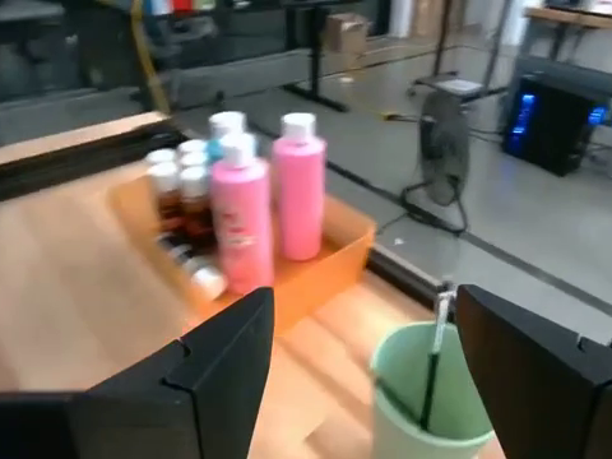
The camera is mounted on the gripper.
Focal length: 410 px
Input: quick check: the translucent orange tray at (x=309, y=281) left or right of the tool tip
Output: The lateral correction needed for the translucent orange tray at (x=309, y=281) is to the left.
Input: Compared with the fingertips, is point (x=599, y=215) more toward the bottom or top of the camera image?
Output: Point (x=599, y=215) is closer to the top edge than the fingertips.
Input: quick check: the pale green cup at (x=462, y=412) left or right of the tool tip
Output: The lateral correction needed for the pale green cup at (x=462, y=412) is to the right.
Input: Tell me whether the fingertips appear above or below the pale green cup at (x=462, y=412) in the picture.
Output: In the picture, the fingertips are above the pale green cup at (x=462, y=412).
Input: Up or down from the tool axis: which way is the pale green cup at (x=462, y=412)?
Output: In gripper coordinates, the vertical direction toward the pale green cup at (x=462, y=412) is down.
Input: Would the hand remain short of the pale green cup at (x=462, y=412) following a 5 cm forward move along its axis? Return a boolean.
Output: true
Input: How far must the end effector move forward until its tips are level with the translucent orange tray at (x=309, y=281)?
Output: The gripper's remaining advance to be level with the translucent orange tray at (x=309, y=281) is 9 in.
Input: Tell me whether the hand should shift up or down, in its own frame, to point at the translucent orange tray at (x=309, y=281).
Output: To aim directly at the translucent orange tray at (x=309, y=281), the end effector must shift, in its own frame, down.
